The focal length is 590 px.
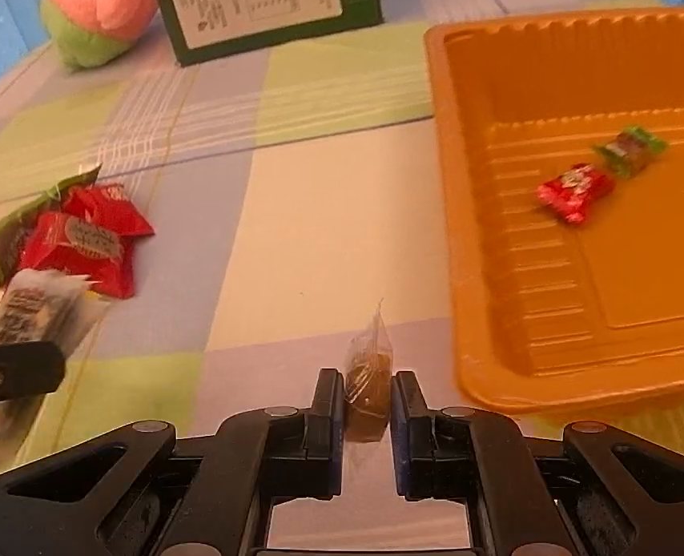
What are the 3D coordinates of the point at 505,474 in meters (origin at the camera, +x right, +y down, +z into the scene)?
(0.022, 0.027, 0.076)

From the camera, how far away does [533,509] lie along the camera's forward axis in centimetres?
6.7

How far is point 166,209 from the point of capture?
384 mm

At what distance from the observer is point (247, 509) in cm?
6.8

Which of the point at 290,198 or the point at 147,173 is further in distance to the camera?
the point at 147,173

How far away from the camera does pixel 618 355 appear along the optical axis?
0.237 m

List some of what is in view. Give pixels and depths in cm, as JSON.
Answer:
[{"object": "red wrapped candy", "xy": [573, 195], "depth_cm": 29.1}, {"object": "green wrapped candy", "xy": [632, 148], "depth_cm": 30.8}, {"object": "tabletop", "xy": [287, 200], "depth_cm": 36.4}]

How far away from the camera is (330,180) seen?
36.8 cm

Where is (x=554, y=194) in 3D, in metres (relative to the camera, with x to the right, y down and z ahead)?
(0.110, -0.043, 0.297)

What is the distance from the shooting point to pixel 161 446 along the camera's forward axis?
0.085 m

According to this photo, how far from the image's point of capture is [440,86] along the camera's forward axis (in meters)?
0.297

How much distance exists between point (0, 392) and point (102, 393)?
123 millimetres

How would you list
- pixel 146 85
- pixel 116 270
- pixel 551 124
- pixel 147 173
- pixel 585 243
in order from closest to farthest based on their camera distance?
pixel 585 243
pixel 116 270
pixel 551 124
pixel 147 173
pixel 146 85

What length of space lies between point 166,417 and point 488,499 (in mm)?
223

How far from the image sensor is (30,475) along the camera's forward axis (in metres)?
0.073

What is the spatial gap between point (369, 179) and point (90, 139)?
27.0 centimetres

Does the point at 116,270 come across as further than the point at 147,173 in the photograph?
No

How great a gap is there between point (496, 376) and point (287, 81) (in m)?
0.370
